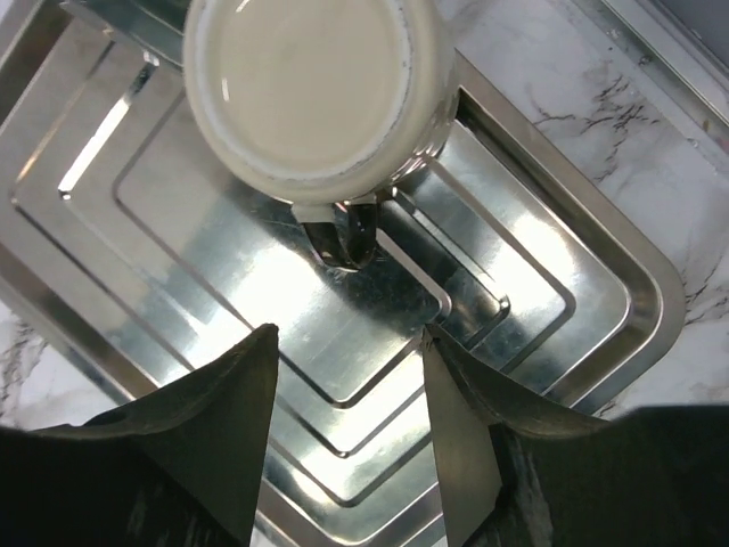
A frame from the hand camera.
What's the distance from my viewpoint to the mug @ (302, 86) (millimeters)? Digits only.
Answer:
134
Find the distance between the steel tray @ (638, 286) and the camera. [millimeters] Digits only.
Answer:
217
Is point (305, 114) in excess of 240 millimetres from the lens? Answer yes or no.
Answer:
No
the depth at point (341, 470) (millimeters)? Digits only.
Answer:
256
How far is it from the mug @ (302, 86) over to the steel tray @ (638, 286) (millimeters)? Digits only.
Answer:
184
